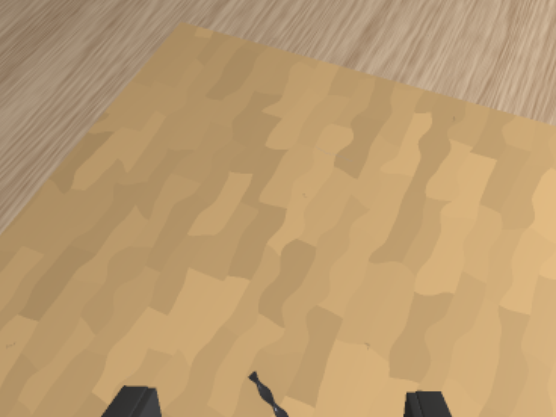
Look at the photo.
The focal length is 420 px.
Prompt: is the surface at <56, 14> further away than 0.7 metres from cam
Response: no

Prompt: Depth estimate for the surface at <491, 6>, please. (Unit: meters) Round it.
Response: 0.29

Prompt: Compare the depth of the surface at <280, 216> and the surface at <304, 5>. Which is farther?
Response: surface at <304, 5>

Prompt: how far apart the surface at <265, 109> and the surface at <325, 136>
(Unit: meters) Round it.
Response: 0.04

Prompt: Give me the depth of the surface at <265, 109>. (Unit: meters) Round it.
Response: 0.26

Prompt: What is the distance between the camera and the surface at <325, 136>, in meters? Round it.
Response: 0.24

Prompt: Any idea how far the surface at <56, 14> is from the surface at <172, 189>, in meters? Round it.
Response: 0.18

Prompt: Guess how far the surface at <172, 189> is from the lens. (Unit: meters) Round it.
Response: 0.23

